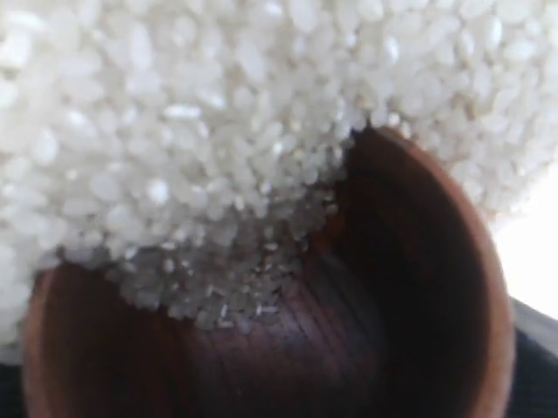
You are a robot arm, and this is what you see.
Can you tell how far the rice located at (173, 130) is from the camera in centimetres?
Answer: 6.6 cm
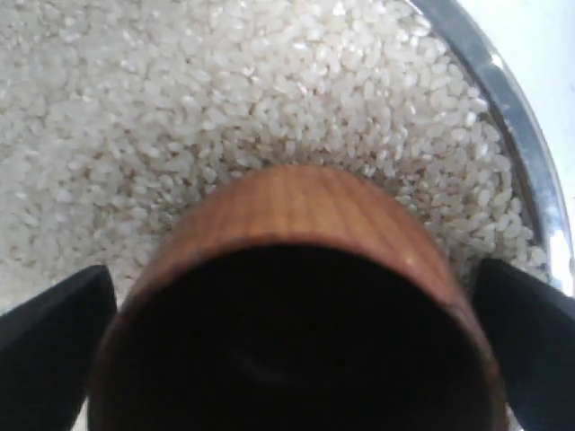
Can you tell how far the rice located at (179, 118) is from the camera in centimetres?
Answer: 12.4 cm
